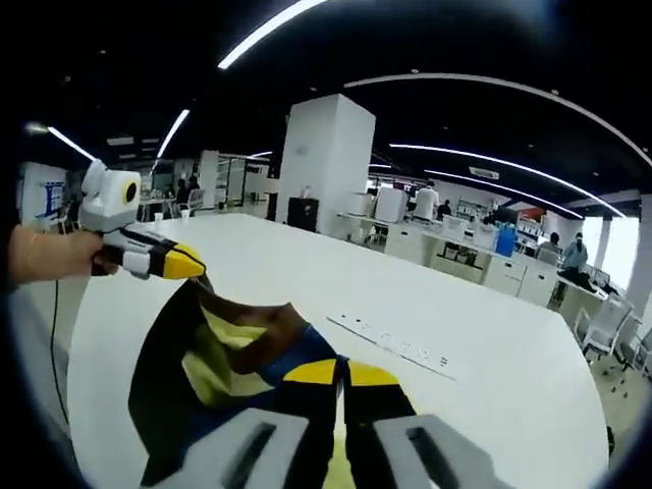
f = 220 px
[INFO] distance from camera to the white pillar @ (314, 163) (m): 2.70
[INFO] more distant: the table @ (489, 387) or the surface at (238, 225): surface at (238, 225)
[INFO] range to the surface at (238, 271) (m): 0.60
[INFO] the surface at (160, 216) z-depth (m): 1.08
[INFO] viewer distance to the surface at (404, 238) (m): 2.20
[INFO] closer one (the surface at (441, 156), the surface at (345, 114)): surface at (345, 114)
